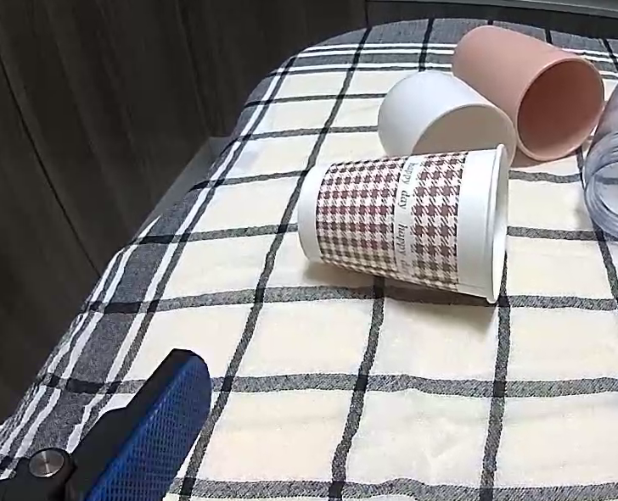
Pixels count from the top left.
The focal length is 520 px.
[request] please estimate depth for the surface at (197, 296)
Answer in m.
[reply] About 0.277 m
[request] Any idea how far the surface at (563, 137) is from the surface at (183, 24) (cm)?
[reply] About 87.8 cm
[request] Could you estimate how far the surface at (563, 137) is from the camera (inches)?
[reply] About 12.6 in
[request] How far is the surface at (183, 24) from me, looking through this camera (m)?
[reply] About 0.978 m
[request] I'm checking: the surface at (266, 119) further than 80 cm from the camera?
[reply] No
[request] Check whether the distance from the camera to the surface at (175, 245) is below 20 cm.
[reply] No
